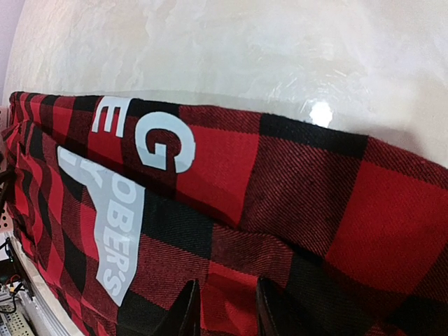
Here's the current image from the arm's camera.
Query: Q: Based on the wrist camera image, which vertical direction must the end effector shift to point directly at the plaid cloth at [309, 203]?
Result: up
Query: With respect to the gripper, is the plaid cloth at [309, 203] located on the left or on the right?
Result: right
